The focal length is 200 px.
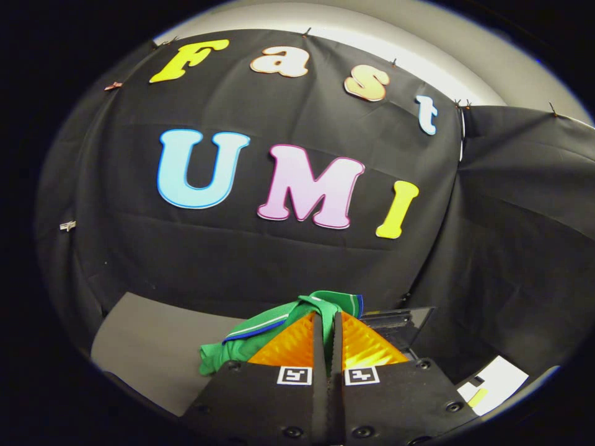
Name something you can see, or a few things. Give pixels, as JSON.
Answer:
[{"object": "grey table", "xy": [153, 347]}, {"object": "green garment", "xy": [277, 324]}]

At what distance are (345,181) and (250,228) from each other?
1.351 feet

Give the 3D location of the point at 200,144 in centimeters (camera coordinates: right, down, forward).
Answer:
(-34.7, -31.1, 59.8)

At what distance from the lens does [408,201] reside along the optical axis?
2.740 ft

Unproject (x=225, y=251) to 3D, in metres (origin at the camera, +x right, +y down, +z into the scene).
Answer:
(-0.277, 0.118, 0.731)

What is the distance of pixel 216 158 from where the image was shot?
2.069 ft

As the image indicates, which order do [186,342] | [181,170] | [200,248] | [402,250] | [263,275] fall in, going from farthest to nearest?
[402,250] > [263,275] > [200,248] > [181,170] > [186,342]

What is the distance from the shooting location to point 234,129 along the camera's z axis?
615 mm

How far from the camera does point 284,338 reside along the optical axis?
10.0 centimetres

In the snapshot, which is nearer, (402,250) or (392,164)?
(392,164)

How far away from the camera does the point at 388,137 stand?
73.7 cm

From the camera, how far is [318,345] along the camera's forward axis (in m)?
0.090

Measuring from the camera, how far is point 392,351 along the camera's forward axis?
75mm

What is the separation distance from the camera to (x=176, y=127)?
1.794 feet

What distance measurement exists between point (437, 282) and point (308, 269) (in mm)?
727

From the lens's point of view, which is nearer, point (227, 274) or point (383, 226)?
point (227, 274)

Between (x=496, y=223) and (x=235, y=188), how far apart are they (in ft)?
3.820

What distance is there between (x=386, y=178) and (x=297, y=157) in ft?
1.276
